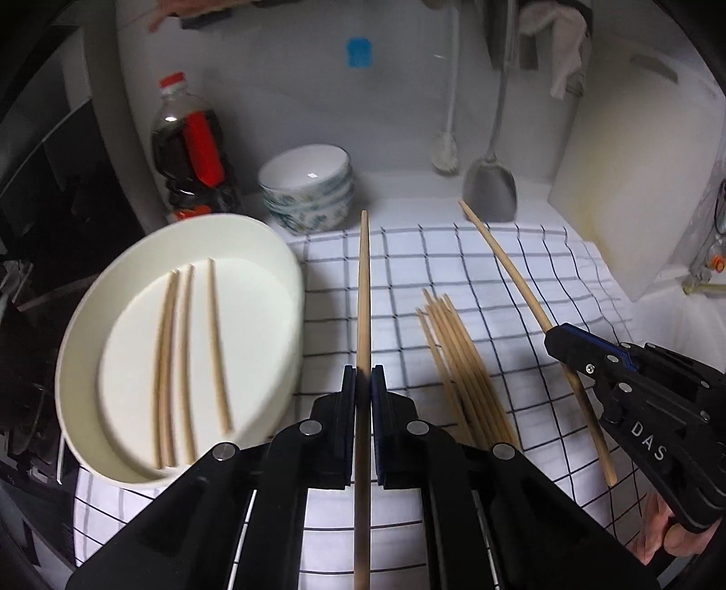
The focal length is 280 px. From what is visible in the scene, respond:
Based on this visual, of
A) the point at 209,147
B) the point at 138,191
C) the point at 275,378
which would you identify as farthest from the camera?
the point at 138,191

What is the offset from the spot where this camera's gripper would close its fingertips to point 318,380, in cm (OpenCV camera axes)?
(-3.9, 3.4, 10.9)

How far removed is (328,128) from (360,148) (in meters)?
0.06

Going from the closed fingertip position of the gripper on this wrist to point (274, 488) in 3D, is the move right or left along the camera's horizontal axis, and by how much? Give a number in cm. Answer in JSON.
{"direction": "left", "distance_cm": 2.0}

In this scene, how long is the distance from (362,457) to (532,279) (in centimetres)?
31.6

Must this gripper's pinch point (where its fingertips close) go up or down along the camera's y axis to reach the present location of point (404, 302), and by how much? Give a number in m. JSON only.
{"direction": "up", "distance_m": 0.035}

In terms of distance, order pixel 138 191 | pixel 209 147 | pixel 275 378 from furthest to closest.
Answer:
pixel 138 191 → pixel 209 147 → pixel 275 378

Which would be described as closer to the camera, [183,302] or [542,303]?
[183,302]

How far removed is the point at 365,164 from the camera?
39.0 centimetres

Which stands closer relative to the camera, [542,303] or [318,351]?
[318,351]

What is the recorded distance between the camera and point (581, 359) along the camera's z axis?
113 millimetres

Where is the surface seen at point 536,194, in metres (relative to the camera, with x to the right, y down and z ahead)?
(0.338, -0.214, 0.439)

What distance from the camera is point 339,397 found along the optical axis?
0.317 feet

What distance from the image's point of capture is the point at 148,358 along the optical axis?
223mm

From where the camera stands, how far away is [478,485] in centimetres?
6.2

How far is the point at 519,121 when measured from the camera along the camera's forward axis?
1.097 feet

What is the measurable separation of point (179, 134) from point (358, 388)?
32.4 centimetres

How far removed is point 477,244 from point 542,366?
0.17 m

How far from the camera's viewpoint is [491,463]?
0.200ft

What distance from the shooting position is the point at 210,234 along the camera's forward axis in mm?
287

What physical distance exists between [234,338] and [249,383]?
5.1cm

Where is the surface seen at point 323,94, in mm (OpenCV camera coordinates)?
(-54, -283, 297)

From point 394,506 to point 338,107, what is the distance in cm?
45.3

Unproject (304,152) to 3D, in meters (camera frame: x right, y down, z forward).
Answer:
(-0.080, -0.206, 0.335)

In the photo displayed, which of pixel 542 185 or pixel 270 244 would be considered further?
pixel 542 185

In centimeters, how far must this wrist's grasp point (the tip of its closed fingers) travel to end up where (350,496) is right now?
12.1

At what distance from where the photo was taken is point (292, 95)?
0.958ft
